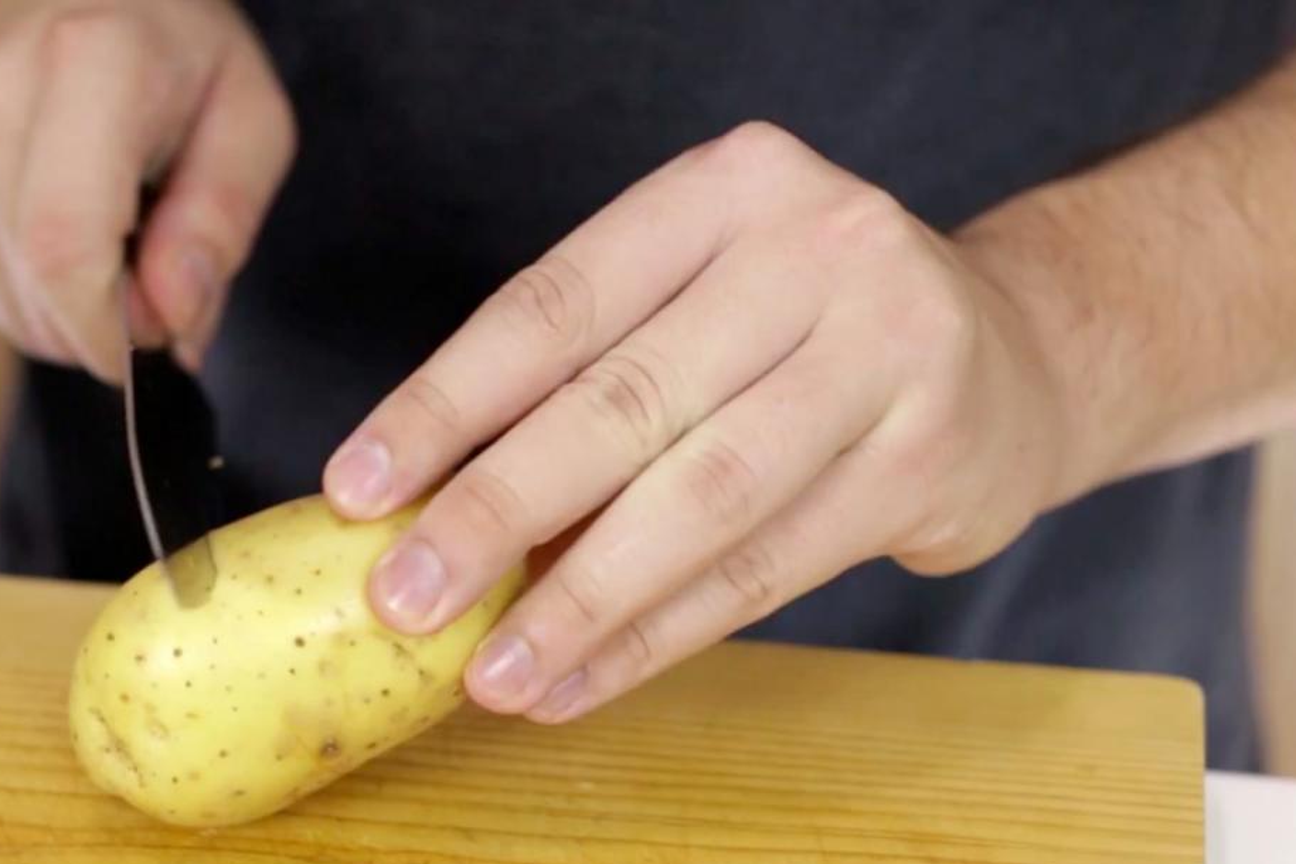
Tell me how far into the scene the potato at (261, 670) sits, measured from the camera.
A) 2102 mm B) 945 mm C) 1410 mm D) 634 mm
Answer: D) 634 mm
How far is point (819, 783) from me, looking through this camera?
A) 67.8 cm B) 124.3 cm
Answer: A) 67.8 cm
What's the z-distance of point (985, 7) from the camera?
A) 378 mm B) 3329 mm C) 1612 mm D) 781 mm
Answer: D) 781 mm
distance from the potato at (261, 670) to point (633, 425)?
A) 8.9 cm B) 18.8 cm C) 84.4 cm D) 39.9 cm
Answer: A) 8.9 cm
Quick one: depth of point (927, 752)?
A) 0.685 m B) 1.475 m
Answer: A) 0.685 m
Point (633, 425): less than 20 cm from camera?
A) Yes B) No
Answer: B) No
